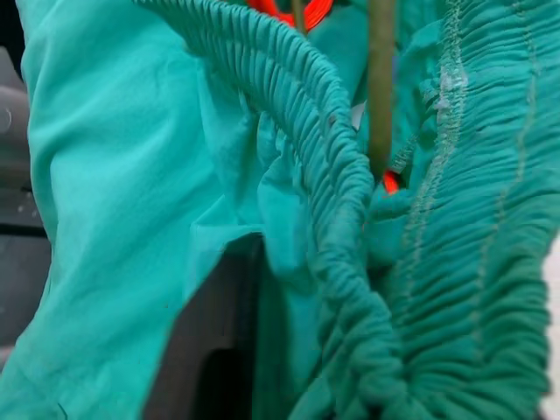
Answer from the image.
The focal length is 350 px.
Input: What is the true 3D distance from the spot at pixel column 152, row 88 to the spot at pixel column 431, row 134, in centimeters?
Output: 9.5 cm
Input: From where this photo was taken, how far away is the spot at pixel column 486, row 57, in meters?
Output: 0.095 m
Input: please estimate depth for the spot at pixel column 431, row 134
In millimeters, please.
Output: 92 mm
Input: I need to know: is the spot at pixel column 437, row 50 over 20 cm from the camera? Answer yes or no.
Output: No
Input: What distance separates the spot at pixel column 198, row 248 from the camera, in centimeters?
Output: 10.0 cm
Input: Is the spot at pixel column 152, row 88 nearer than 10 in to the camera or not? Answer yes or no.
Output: Yes
